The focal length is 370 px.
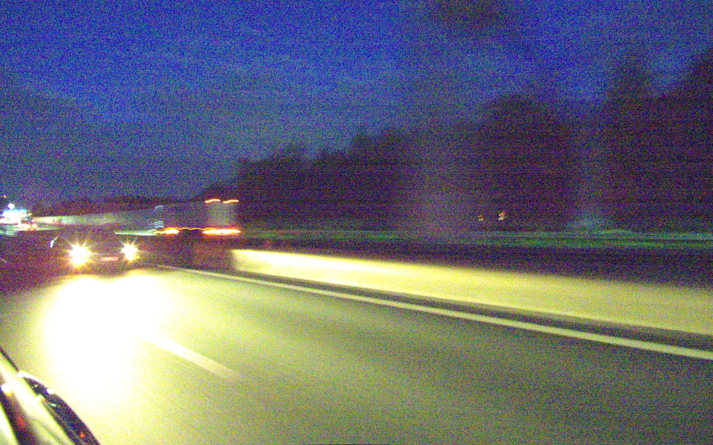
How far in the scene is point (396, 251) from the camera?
8414 mm

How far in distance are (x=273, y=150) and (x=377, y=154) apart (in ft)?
77.4

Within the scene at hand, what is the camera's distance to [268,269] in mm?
11310

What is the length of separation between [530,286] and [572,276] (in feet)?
2.25

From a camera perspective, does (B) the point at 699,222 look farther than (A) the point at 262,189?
No

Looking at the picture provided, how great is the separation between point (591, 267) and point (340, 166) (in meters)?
35.8

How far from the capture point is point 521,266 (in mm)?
6535

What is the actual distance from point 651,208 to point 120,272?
29.3 metres

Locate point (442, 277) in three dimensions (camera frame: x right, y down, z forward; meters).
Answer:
(1.86, 1.11, 7.53)

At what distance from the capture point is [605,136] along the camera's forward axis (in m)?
24.6

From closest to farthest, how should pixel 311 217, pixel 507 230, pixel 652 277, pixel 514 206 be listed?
pixel 652 277
pixel 507 230
pixel 514 206
pixel 311 217

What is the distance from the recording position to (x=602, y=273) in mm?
5727

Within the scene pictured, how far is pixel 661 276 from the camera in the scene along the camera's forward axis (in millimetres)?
5260

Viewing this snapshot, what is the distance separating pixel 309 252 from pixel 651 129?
27600 mm

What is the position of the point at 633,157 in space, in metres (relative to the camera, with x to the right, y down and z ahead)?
(17.88, -3.92, 23.46)

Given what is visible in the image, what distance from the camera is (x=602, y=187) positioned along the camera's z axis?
2498 centimetres

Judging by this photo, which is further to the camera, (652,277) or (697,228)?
(697,228)

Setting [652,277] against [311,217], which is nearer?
[652,277]

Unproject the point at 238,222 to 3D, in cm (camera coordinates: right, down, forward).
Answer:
(-1172, 14, 3878)

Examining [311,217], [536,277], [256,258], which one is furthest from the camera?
[311,217]

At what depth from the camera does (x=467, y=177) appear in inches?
1230

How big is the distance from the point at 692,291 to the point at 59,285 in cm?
1309

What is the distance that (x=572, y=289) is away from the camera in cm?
600
